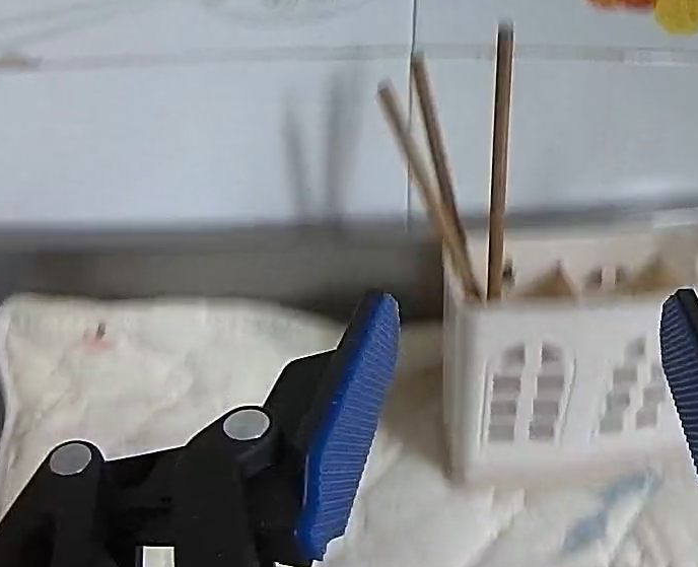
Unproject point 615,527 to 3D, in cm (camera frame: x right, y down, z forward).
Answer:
(14.0, 14.8, 32.0)

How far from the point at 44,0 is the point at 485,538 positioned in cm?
39.4

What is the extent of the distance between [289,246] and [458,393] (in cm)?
13.9

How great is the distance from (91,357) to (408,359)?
0.22m

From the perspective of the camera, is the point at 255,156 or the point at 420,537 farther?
the point at 255,156

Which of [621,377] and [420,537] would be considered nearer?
[621,377]

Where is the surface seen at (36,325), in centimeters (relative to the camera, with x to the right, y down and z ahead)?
(-22.0, 3.9, 39.8)

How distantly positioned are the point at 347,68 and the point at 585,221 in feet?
0.61

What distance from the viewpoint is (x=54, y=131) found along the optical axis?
0.36m

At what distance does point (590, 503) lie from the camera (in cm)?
33.7

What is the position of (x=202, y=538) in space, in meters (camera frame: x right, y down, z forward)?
(-0.019, 0.030, 0.068)

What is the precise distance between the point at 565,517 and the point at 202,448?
0.31m

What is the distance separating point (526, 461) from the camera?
33.9cm

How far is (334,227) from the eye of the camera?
0.40m

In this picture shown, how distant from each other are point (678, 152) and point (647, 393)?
0.612 ft

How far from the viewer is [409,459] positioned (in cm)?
37.9

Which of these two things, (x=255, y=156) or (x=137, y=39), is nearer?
(x=137, y=39)

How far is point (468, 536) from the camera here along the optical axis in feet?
1.09

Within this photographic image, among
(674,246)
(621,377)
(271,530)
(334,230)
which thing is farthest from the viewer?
(334,230)

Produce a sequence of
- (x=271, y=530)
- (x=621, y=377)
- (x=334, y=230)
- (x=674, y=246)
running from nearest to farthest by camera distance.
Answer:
1. (x=271, y=530)
2. (x=621, y=377)
3. (x=674, y=246)
4. (x=334, y=230)

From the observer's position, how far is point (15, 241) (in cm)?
39.3

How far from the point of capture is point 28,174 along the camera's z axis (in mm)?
381

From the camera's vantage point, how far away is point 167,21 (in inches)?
12.90
